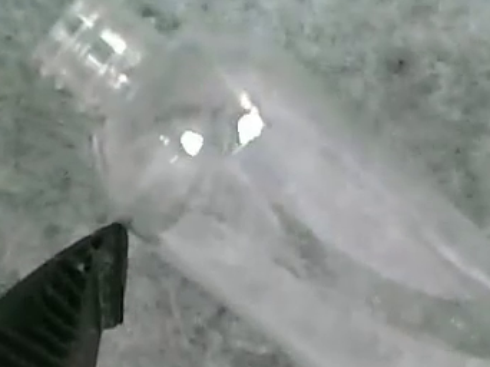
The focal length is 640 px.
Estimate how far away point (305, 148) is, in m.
0.138
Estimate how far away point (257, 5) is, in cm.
13.0
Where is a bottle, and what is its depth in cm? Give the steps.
Position in the image: (229, 164)
Edges: (234, 310), (372, 143)
Size in pixels = √((372 − 234)² + (310 − 143)²) = 217 px
Real size ≈ 5.0 cm
Distance from the camera = focal length × real size ÷ size in pixels = 640 × 5.0 ÷ 217 = 14.7 cm
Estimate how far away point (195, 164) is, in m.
0.136
